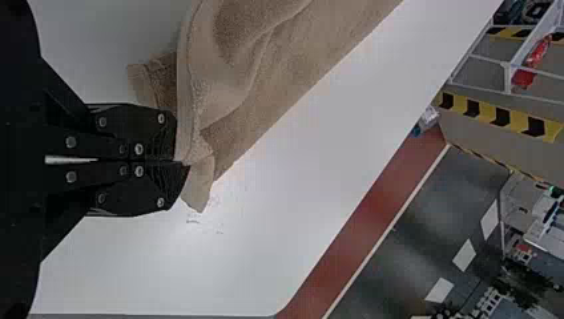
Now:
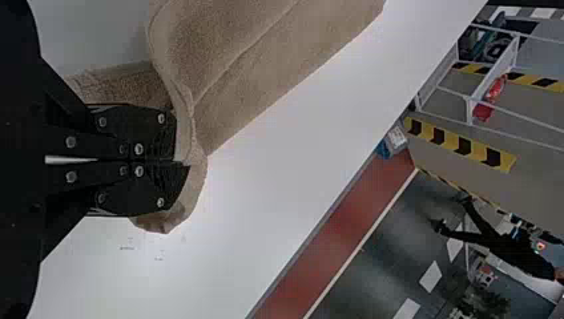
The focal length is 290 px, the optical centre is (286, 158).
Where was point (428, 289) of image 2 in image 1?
[462, 267]
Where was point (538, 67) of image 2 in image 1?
out of view
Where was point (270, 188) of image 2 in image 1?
[321, 160]
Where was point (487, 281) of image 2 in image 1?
[525, 258]
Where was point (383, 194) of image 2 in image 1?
[414, 173]
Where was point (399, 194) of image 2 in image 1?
[430, 173]
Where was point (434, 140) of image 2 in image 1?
[468, 113]
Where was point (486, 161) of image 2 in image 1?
[527, 131]
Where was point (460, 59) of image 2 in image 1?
[495, 23]
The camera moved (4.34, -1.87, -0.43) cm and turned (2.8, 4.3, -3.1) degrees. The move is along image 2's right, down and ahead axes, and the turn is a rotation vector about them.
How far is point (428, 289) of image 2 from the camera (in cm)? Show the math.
Match in image 1: (462, 267)
Lens distortion: small
Without the rotation = (462, 267) rotated by (-2.8, -4.3, 3.1) degrees = (430, 287)
Shift in x = 430 − 428 = 2 px, too small to triangulate
Depth ≈ 660.5 cm
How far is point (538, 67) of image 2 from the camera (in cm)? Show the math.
Match in image 1: out of view, so can't triangulate
Depth ≈ 205.2 cm
